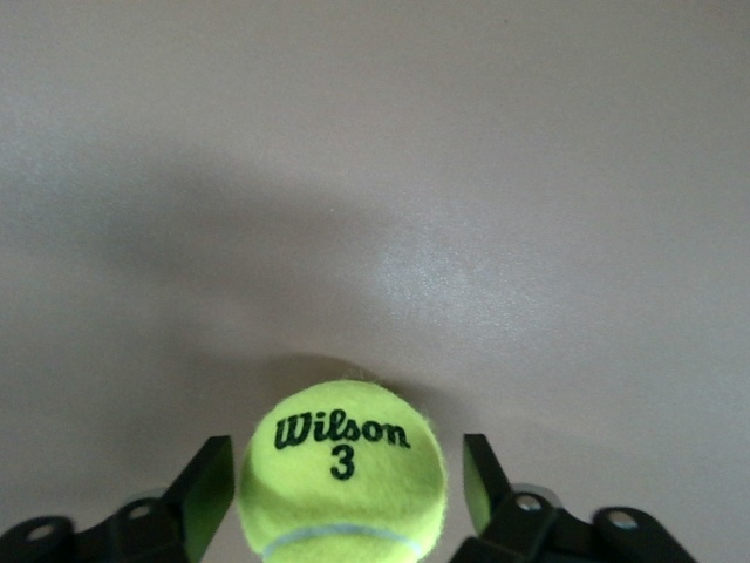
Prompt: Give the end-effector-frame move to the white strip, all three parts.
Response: left 0.1 cm, down 0.1 cm, back 4.3 cm

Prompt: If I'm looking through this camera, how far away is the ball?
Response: roughly 12.4 cm

